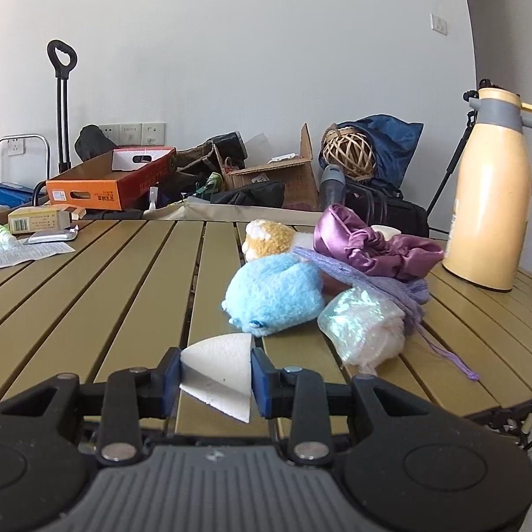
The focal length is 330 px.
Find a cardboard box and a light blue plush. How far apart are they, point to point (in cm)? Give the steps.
Cardboard box: at (295, 172), depth ≈ 81.1 cm
Light blue plush: at (273, 293), depth ≈ 26.5 cm
Difference across the image ≈ 32.2 cm
Depth difference = 81.1 - 26.5 = 54.6 cm
Total distance = sqrt(difference across the image^2 + depth difference^2) = sqrt(32.2^2 + 54.6^2) = 63.4 cm
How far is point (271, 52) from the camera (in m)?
1.03
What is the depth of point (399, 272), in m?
0.27
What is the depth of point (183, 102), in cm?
110.3
